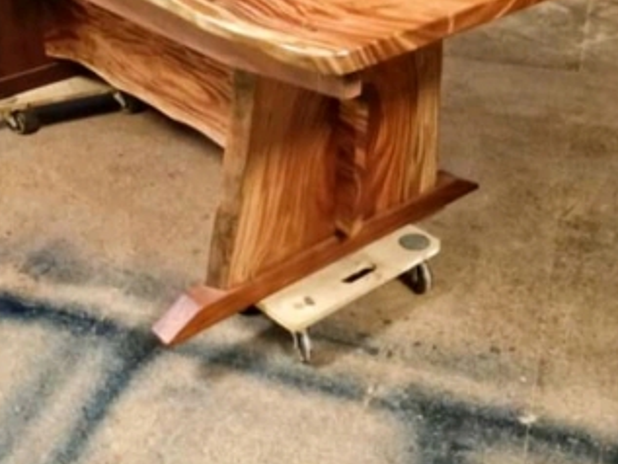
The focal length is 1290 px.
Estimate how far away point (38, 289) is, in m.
4.492
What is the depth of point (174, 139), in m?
5.269
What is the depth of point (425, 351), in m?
4.224
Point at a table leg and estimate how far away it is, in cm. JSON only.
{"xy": [318, 182], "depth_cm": 421.7}
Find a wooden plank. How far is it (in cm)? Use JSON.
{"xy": [117, 0], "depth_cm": 387.6}
